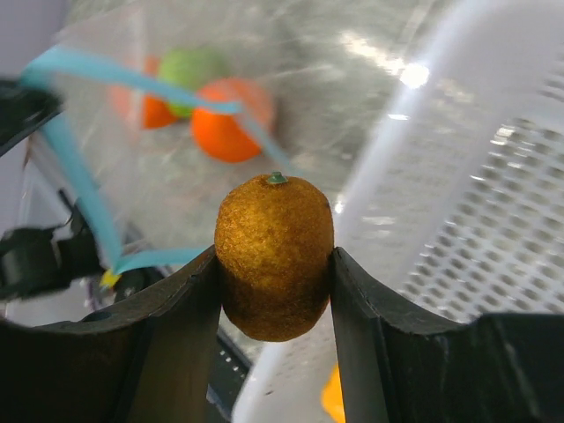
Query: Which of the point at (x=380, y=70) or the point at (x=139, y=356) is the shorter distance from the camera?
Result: point at (x=139, y=356)
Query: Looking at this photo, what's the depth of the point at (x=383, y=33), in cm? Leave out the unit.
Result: 27.2
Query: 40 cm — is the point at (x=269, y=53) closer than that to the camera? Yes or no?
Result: Yes.
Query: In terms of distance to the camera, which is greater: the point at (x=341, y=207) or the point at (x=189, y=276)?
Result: point at (x=341, y=207)
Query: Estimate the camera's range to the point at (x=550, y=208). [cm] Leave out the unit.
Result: 22.2
